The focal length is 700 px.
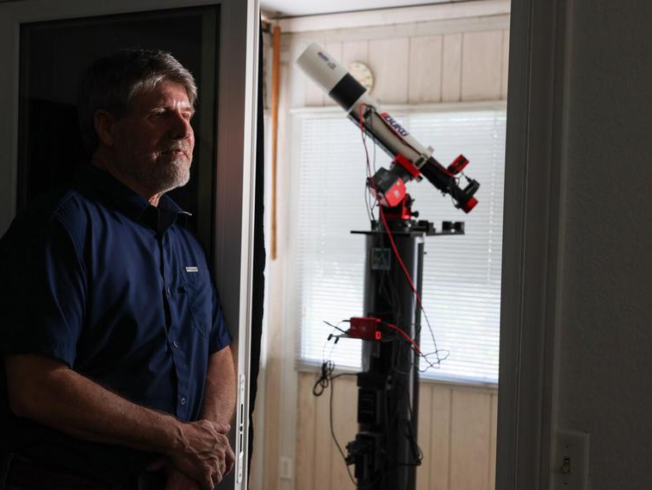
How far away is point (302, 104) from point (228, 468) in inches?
91.1

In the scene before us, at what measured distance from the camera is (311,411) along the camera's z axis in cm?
362

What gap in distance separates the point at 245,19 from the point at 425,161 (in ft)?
3.82

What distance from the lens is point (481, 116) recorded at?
325 cm

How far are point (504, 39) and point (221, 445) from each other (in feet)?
7.75

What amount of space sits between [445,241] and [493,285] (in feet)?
1.00

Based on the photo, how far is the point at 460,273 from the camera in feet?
10.9

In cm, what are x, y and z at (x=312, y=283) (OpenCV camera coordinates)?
(-7, 20, 360)

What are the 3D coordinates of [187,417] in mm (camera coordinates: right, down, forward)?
(-307, 381, 1551)

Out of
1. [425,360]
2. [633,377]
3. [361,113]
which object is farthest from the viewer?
[425,360]

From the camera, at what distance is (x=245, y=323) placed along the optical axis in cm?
166

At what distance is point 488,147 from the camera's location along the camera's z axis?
3.24 metres

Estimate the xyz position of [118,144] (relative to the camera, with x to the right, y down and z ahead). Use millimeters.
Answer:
(-469, -227, 1583)

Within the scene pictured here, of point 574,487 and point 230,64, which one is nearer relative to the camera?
point 574,487

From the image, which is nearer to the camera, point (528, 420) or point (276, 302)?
point (528, 420)

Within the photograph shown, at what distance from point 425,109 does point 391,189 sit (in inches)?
37.1

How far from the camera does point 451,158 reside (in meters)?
3.31

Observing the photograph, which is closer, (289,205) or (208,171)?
(208,171)

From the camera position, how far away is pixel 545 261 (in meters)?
1.22

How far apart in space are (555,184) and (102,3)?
1.15 metres

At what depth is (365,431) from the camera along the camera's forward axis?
252 cm

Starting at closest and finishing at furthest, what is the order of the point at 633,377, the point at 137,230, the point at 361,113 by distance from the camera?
1. the point at 633,377
2. the point at 137,230
3. the point at 361,113

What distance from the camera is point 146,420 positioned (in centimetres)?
143
